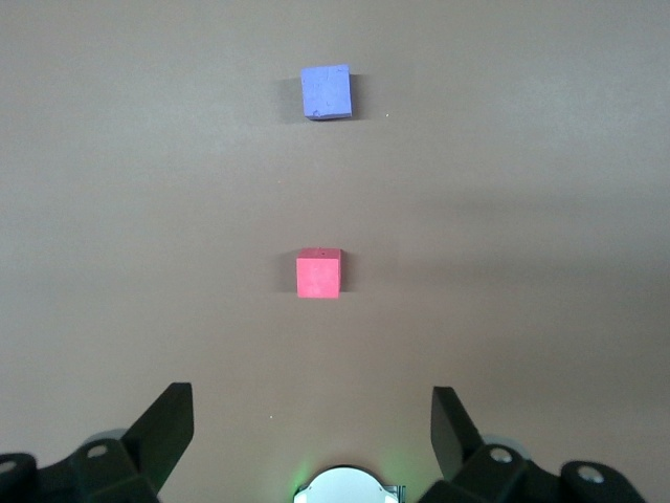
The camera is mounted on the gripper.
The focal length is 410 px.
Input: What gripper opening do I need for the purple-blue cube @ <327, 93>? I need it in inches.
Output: Roughly 2.4 inches.
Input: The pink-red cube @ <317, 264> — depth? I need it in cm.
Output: Roughly 57.2 centimetres.
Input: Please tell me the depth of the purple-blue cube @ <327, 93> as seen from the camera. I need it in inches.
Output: I'd estimate 20.3 inches.
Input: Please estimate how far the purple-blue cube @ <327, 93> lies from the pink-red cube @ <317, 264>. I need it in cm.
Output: That's roughly 22.6 centimetres.
